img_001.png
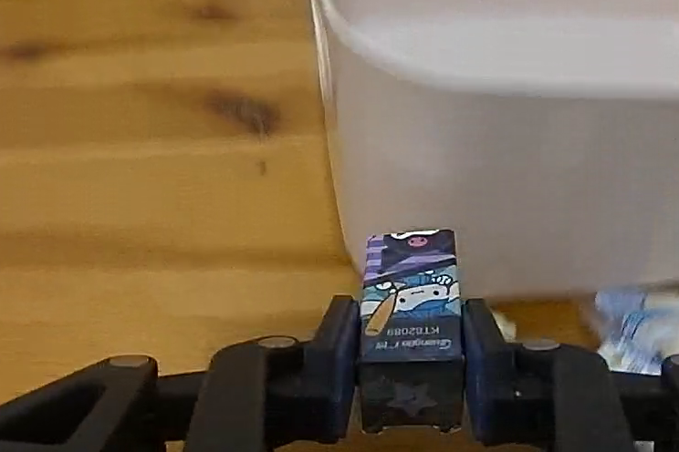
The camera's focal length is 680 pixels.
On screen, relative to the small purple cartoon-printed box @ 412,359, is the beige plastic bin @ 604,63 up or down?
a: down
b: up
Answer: b
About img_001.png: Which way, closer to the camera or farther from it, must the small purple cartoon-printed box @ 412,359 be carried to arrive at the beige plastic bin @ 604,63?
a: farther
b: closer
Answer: a
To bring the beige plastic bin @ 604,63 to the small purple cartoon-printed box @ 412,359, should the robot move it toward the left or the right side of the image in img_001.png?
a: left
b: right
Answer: a
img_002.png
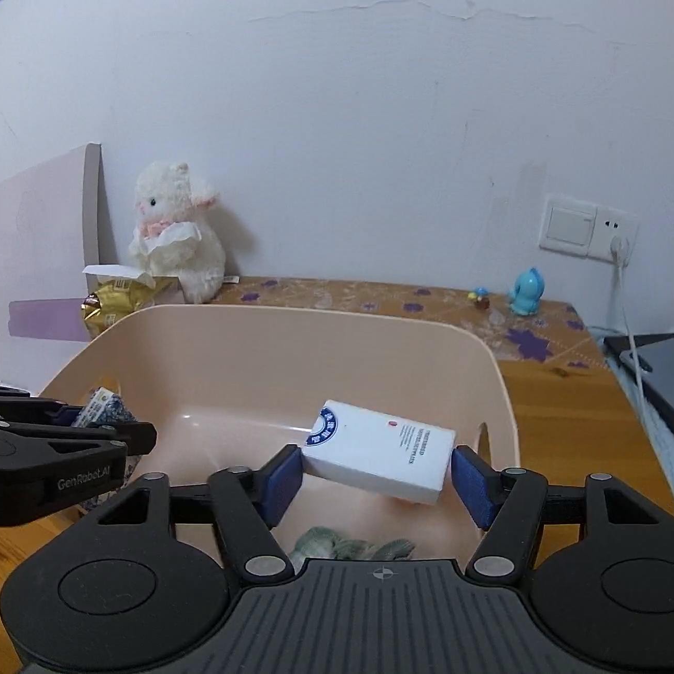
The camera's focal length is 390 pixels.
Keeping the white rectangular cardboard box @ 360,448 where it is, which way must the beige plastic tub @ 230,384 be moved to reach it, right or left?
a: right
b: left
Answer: a
